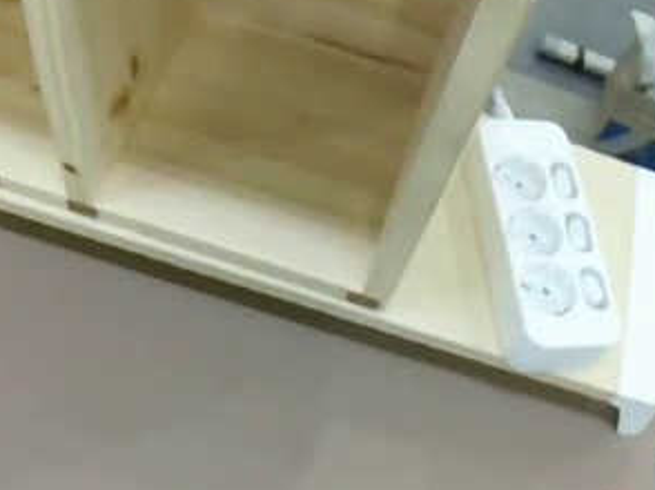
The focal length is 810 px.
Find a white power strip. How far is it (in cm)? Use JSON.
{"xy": [551, 286], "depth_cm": 50.2}
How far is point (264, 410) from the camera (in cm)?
52.6
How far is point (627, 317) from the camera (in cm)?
55.0
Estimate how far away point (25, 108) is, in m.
0.520
